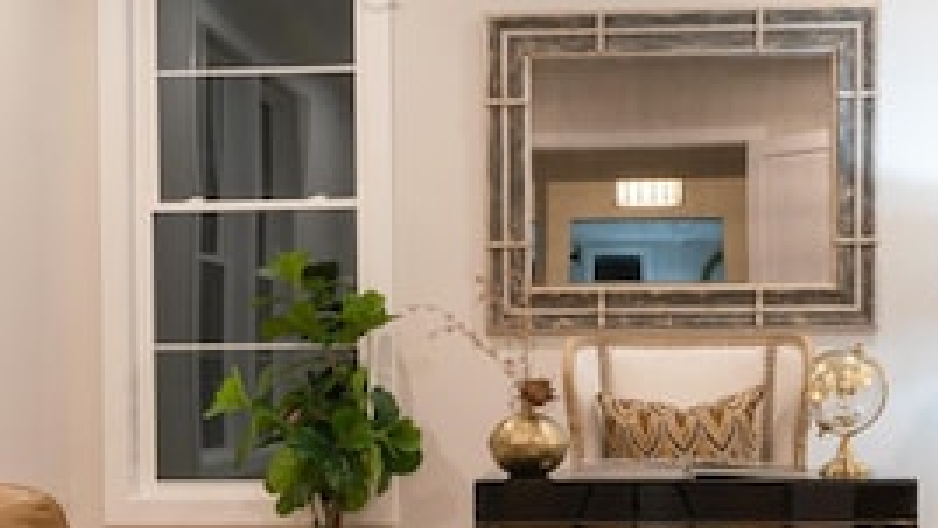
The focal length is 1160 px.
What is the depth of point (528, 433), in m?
2.658
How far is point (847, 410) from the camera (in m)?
3.100
